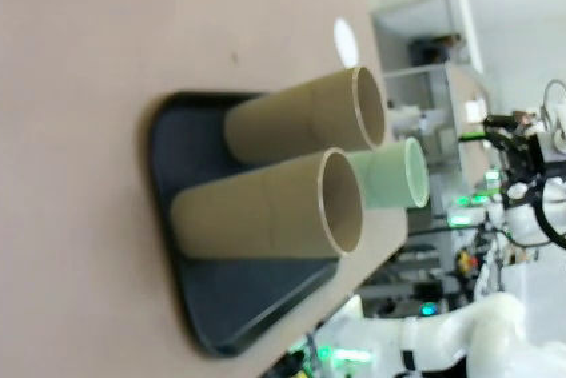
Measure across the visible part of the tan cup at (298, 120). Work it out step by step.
Actual span ≈ 17.2 cm
Edges: (224, 135), (383, 104)
Span in pixels = sqrt((383 - 224)^2 + (135 - 104)^2) = 162 px
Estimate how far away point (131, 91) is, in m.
0.39
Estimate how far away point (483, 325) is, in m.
0.92
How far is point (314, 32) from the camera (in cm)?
74.2
